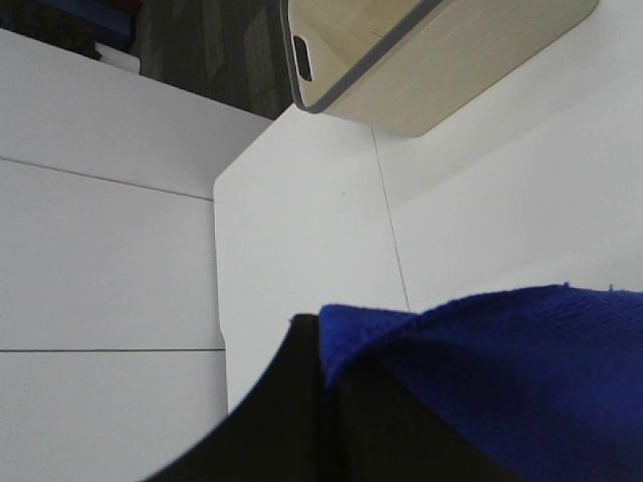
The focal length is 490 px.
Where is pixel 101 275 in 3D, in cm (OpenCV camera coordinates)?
(-48.2, 12.5, 110.6)

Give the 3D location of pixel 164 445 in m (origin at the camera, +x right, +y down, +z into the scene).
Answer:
(-0.319, 0.465, 1.028)

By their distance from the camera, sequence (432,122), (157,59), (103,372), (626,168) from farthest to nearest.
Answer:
(157,59)
(103,372)
(432,122)
(626,168)

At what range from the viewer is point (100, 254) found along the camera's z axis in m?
1.12

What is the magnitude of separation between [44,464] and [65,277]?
1.179 ft

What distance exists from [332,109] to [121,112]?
87.7cm

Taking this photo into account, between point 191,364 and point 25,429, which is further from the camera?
point 191,364

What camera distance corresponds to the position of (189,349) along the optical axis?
1152 millimetres

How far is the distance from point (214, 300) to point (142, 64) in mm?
4136

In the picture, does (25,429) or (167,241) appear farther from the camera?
(167,241)

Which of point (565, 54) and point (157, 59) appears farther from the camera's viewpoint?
point (157, 59)

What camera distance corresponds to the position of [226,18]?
3.33m

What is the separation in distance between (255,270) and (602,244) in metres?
0.73

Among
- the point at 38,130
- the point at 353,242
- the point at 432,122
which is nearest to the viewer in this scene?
the point at 432,122

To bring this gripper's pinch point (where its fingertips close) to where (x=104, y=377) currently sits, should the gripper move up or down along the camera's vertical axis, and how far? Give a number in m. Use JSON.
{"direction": "down", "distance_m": 0.290}

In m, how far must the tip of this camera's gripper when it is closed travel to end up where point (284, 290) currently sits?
0.90

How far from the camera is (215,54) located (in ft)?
11.15

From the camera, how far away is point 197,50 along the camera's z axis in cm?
367.2

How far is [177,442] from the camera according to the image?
1046 mm

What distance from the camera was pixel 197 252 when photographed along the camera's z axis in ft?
4.18

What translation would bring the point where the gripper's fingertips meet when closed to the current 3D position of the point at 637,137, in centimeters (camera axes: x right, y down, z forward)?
(33.5, -11.8, 40.7)

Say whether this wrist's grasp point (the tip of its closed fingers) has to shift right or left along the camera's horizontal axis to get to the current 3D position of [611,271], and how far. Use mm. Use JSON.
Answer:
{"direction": "right", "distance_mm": 308}

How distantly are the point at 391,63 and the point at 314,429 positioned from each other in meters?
0.57

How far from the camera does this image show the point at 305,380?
86mm

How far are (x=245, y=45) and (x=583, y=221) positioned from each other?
9.250 feet

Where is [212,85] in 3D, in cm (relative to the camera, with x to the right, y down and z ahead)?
(-72.5, -90.3, 336.8)

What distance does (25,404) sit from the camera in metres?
0.92
